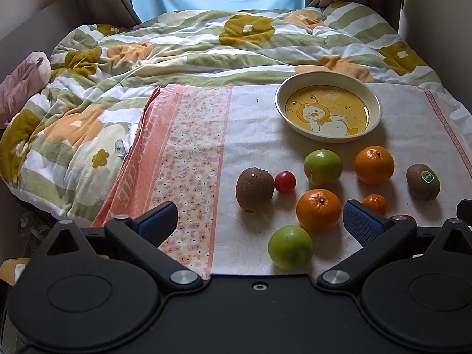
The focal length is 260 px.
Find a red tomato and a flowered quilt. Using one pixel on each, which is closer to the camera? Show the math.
Red tomato: pixel (285, 181), depth ≈ 36.0 cm
Flowered quilt: pixel (61, 150), depth ≈ 67.3 cm
Comparison: 36.0 < 67.3
Answer: red tomato
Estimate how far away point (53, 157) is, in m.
0.65
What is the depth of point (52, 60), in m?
0.97
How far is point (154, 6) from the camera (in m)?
1.48
